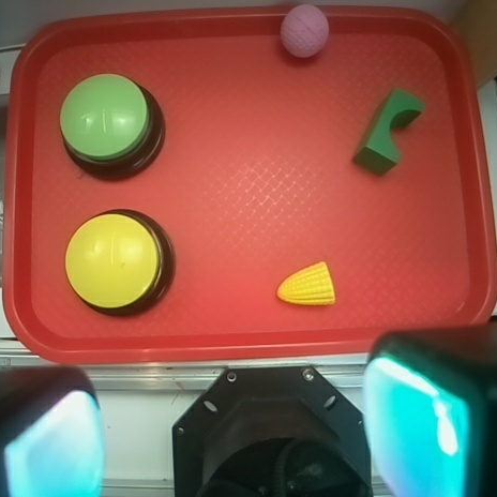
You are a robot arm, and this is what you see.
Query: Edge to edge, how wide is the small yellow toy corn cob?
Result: around 3.0 cm
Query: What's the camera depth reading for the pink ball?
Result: around 28.9 cm
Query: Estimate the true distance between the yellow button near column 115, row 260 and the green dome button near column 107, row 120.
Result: around 11.2 cm
